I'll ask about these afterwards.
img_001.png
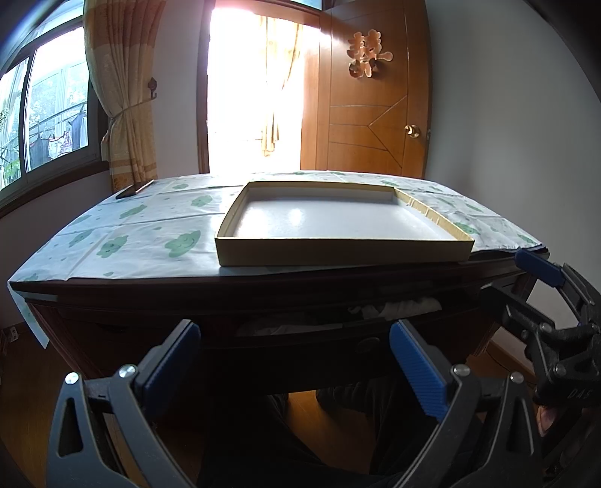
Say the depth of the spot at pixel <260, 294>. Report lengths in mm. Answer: 219 mm
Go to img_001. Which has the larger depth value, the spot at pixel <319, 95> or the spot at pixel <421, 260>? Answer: the spot at pixel <319, 95>
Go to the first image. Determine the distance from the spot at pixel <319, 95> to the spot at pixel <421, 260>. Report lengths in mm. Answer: 1385 mm
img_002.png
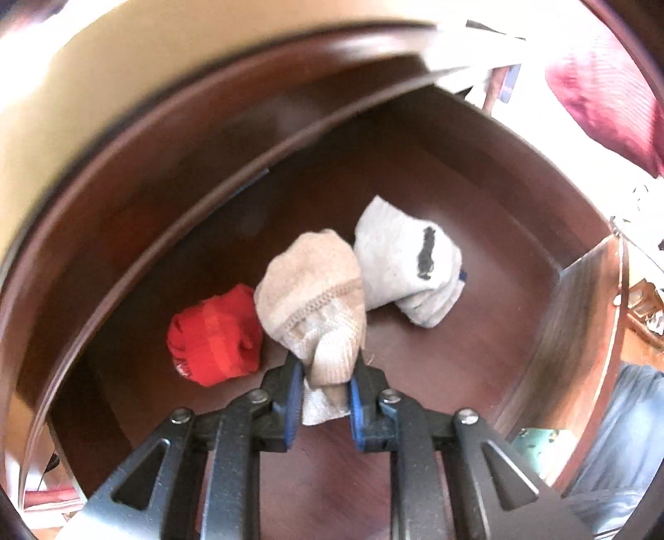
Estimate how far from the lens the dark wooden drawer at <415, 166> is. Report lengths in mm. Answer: 236 mm
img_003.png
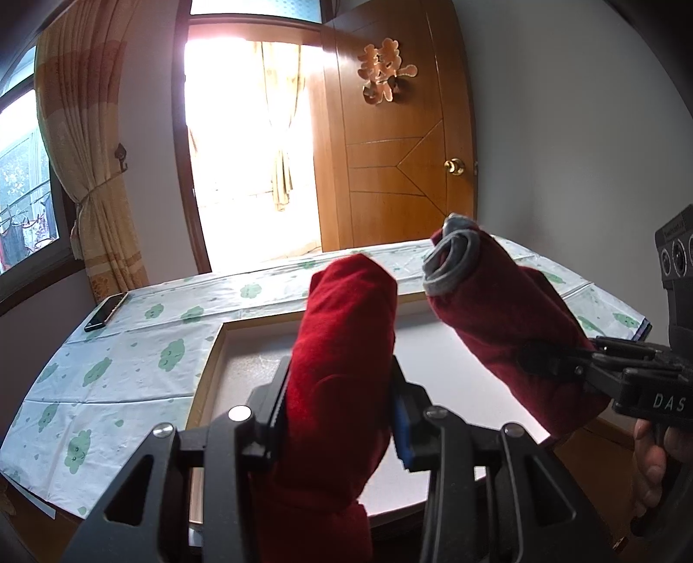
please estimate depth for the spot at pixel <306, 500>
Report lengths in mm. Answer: 67 mm
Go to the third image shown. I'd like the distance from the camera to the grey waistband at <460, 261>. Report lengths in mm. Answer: 128 mm
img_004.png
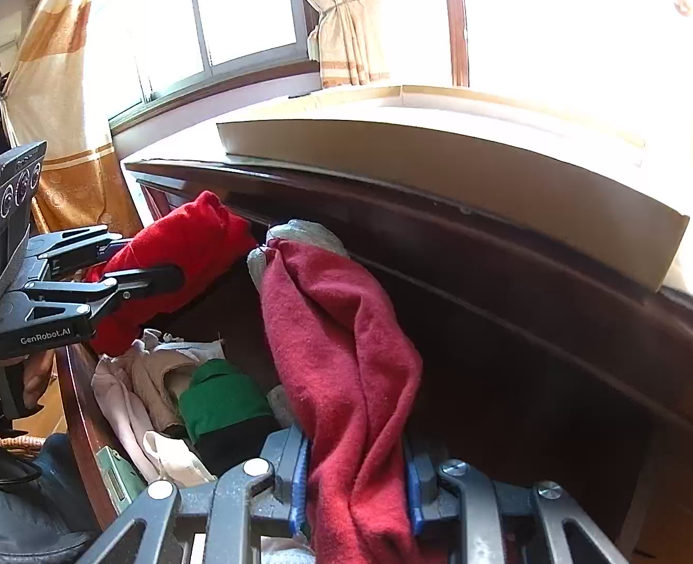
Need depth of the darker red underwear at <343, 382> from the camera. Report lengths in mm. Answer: 93 mm
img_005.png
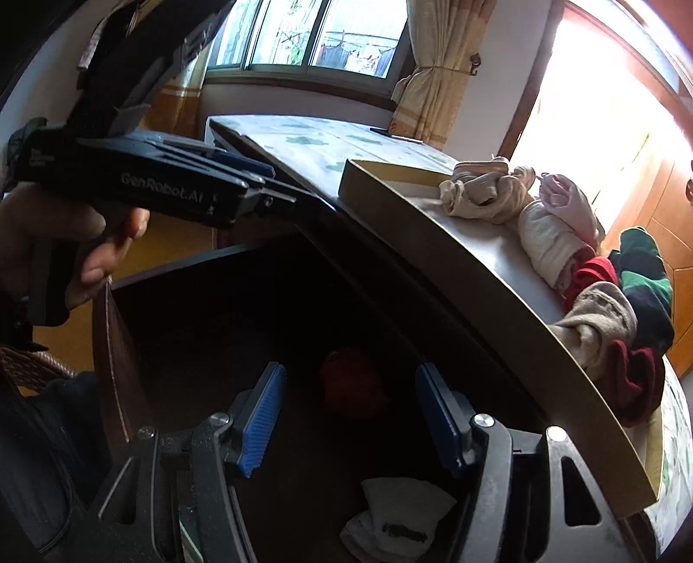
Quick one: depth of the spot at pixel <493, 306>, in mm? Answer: 116 mm
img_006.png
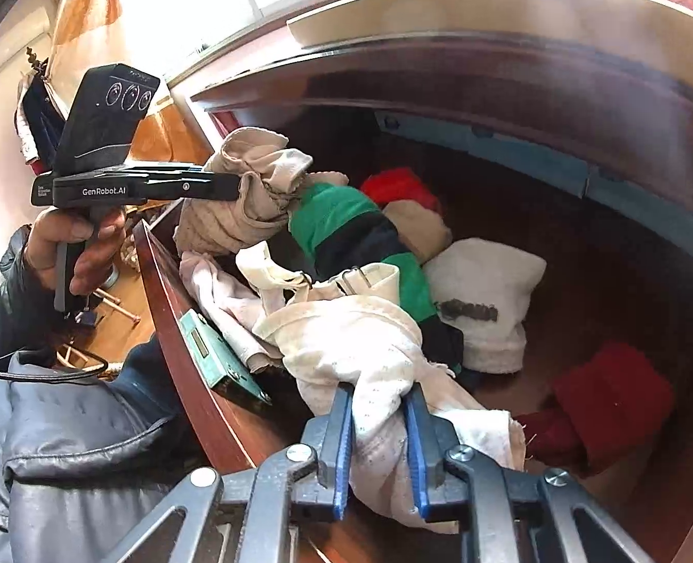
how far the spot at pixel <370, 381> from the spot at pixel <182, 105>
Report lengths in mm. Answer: 2424 mm
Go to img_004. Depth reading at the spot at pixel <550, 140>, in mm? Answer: 235 mm
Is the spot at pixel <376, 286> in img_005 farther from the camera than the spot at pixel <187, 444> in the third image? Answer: yes
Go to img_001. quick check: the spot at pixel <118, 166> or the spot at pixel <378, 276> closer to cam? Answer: the spot at pixel <378, 276>
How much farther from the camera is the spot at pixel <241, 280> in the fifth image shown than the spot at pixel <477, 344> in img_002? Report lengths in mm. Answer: 93 mm
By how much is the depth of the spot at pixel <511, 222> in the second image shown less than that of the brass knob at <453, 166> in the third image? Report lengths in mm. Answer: 614 mm
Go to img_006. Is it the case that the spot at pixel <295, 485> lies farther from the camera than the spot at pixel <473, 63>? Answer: no
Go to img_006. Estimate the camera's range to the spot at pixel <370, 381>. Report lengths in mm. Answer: 111 mm
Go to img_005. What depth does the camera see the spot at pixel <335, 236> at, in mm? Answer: 195 mm
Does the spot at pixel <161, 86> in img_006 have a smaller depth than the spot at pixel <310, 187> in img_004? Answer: no
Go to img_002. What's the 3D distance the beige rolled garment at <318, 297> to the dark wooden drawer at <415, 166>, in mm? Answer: 216 mm
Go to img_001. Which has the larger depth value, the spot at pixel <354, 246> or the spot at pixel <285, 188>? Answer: the spot at pixel <285, 188>
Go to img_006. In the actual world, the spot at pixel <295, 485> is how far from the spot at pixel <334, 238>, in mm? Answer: 135 mm
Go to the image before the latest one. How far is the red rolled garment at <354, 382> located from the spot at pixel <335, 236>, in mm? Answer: 123 mm
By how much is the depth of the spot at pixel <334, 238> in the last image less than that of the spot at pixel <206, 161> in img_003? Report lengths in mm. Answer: 2021 mm
